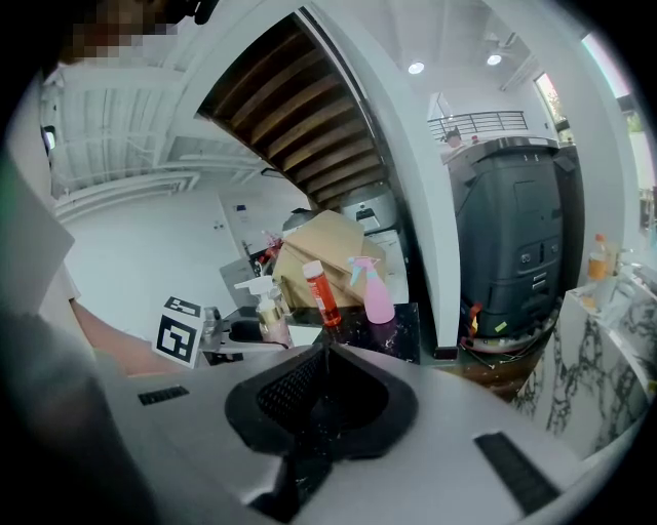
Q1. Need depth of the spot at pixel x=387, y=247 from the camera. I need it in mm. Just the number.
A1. 1000

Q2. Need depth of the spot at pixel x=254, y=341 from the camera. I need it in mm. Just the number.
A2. 196

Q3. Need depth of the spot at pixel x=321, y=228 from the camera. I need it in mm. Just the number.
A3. 652

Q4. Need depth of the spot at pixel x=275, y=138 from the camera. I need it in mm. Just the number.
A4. 1484

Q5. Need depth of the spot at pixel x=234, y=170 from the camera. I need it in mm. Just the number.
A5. 2307

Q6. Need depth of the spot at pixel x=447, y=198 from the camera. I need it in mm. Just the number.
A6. 457

